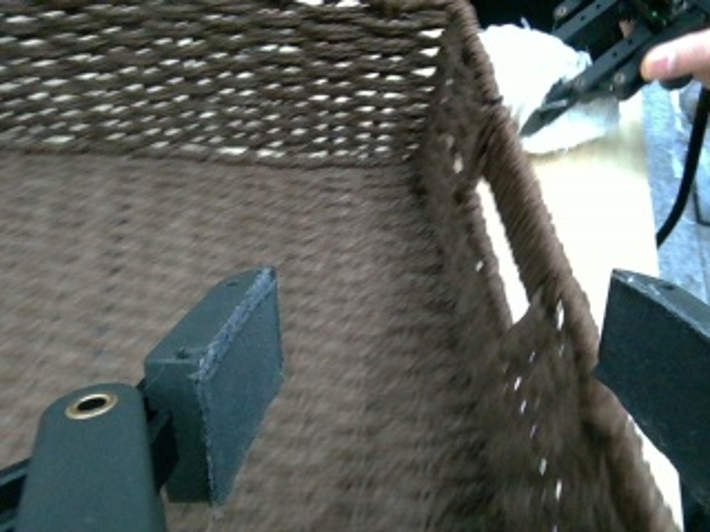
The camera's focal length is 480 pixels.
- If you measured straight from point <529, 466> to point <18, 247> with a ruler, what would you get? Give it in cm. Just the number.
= 29.2
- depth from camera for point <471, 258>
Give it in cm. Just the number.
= 24.2
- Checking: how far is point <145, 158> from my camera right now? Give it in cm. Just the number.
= 33.4
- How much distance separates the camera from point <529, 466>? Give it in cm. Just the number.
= 18.7
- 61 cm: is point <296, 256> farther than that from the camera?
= No
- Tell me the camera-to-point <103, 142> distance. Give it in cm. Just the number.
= 32.9
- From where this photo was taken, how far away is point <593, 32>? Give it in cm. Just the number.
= 34.2
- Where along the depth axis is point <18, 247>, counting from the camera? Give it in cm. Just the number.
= 28.8
